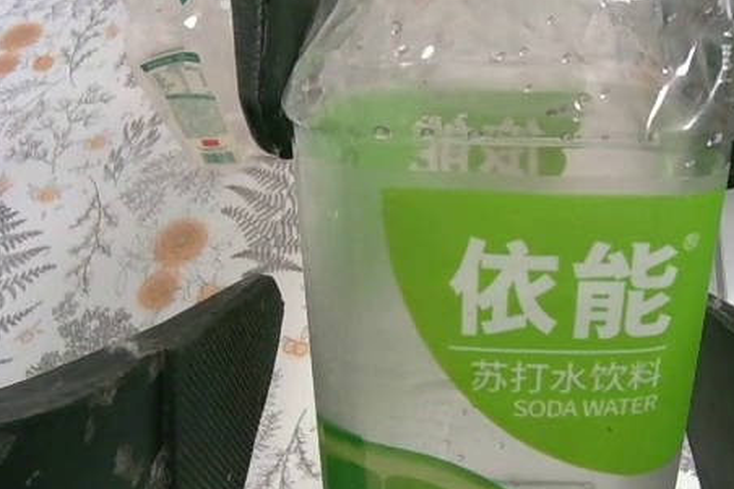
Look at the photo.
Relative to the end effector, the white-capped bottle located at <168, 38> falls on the left.
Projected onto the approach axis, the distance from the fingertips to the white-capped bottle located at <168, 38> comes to 26.0cm.
